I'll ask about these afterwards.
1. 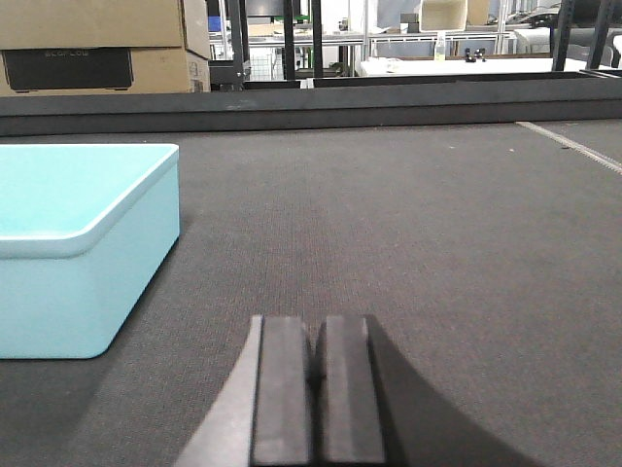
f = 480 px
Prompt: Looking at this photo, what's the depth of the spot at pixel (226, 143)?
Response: Approx. 89.0 cm.

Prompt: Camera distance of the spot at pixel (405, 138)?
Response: Approx. 88.4 cm.

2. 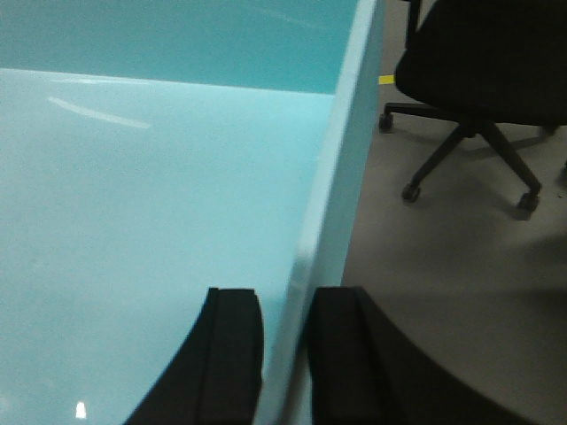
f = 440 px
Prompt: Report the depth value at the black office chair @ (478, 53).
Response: Approx. 143.4 cm.

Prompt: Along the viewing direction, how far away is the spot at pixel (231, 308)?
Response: Approx. 10.0 cm.

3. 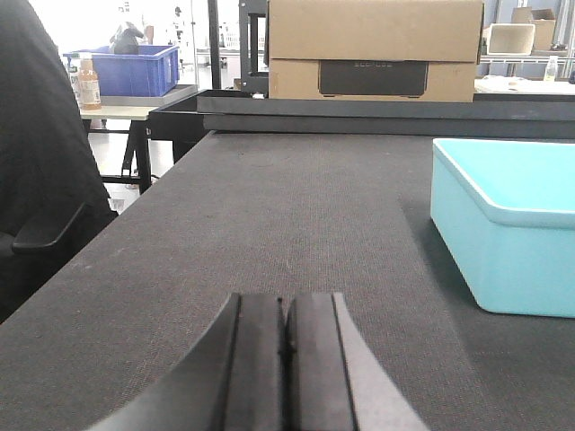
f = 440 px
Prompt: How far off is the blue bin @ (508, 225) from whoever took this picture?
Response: Approx. 34.8 cm.

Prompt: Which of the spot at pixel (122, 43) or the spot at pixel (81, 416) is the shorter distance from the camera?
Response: The spot at pixel (81, 416).

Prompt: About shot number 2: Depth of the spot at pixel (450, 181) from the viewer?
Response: Approx. 149.6 cm.

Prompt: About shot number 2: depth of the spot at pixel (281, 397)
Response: Approx. 11.2 cm.

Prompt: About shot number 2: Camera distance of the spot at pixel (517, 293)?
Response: Approx. 113.9 cm.

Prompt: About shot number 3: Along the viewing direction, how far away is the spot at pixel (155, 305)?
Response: Approx. 39.2 cm.

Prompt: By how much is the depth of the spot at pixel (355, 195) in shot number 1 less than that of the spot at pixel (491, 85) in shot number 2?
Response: 73.0 cm.

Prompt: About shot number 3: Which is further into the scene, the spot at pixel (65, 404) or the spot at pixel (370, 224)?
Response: The spot at pixel (370, 224).

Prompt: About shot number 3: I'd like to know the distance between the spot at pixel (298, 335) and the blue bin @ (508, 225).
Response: Approx. 31.2 cm.

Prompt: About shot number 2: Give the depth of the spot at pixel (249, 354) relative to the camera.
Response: Approx. 8.6 cm.

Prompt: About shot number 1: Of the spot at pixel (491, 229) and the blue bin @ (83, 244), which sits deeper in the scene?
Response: The spot at pixel (491, 229).

